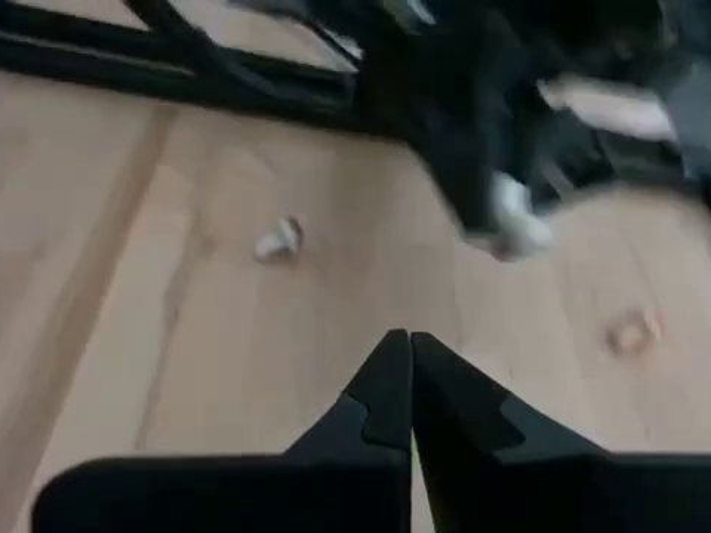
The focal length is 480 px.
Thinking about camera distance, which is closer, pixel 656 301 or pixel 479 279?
pixel 479 279

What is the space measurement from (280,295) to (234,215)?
0.256 feet

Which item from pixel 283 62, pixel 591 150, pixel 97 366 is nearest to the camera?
pixel 591 150

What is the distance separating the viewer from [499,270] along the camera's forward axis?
1.275 feet

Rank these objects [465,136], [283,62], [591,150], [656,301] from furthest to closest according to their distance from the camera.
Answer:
[283,62], [656,301], [591,150], [465,136]

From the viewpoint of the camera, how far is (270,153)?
41.2 cm

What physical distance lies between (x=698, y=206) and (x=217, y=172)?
0.496 meters

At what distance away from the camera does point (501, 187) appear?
0.177 metres

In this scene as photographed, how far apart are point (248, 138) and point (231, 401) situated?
9.26 inches

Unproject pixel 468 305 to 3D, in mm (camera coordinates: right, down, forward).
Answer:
(85, 29, 360)

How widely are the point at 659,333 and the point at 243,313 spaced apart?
329 mm

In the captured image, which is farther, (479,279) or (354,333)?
(479,279)

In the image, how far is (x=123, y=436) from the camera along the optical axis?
0.257 metres

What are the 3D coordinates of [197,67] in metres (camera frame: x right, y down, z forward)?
(-0.136, -0.172, 0.416)

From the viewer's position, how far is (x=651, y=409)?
33.9 cm

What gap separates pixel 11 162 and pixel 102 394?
0.656 feet

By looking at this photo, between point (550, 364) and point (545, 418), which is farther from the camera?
point (550, 364)

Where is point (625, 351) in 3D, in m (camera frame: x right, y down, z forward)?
(0.209, 0.066, 0.366)

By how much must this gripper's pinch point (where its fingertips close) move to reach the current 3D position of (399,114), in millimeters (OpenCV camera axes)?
(6, -85, 99)

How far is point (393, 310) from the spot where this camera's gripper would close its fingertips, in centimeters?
23.4

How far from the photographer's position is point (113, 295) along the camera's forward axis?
11.97 inches

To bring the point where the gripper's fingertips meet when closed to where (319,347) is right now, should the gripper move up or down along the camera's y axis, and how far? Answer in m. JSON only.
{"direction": "down", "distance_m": 0.033}

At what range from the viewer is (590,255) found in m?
0.422

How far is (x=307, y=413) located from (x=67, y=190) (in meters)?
0.235

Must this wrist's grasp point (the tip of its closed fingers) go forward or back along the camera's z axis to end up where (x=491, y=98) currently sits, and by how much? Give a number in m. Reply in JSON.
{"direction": "forward", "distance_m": 0.077}

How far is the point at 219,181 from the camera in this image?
0.381m

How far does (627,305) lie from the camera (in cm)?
39.6
